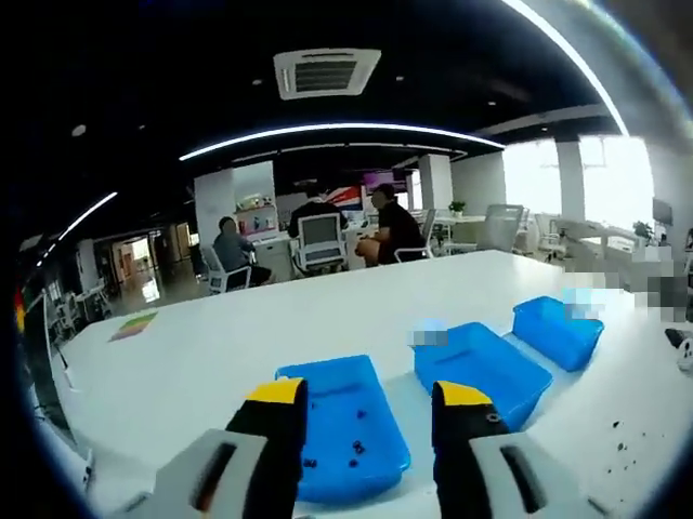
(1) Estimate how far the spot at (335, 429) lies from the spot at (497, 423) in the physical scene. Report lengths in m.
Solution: A straight line from the spot at (497, 423) to the spot at (335, 429) would be 0.216 meters long.
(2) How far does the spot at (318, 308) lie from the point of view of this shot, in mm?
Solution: Seen from the camera, the spot at (318, 308) lies at a depth of 575 millimeters.
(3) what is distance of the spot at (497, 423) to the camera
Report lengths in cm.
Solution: The z-distance from the camera to the spot at (497, 423) is 6.5 centimeters.
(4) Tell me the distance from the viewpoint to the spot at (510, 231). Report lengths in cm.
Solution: The spot at (510, 231) has a depth from the camera of 119.6 centimeters.
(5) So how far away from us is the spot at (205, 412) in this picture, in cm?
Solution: Measured from the camera, the spot at (205, 412) is 23.4 centimeters away.
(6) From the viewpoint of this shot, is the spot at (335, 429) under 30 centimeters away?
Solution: yes
